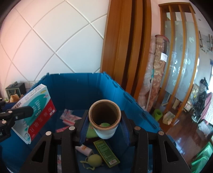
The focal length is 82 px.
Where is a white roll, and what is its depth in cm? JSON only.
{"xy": [105, 118], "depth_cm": 14.8}
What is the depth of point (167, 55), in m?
0.81
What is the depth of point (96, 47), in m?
0.69
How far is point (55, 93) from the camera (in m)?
0.51
